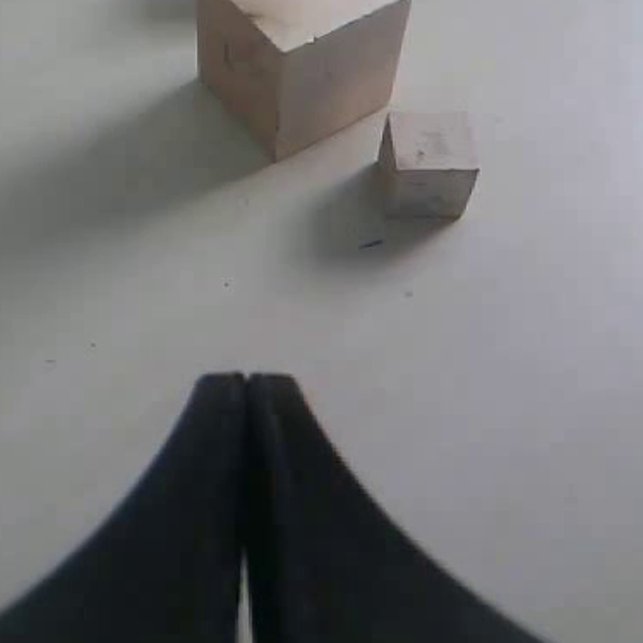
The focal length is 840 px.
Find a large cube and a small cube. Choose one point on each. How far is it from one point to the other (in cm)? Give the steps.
Large cube: at (302, 45), depth ~ 39.6 cm
Small cube: at (431, 163), depth ~ 40.6 cm
Offset across the image ~ 8.3 cm
Depth offset = 40.6 - 39.6 = 1.0 cm
Straight-line distance = sqrt(offset across the image**2 + depth offset**2) = sqrt(8.3**2 + 1.0**2) = 8.4 cm
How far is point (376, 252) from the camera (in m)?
0.421
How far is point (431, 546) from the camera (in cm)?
33.7
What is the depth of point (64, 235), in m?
0.425
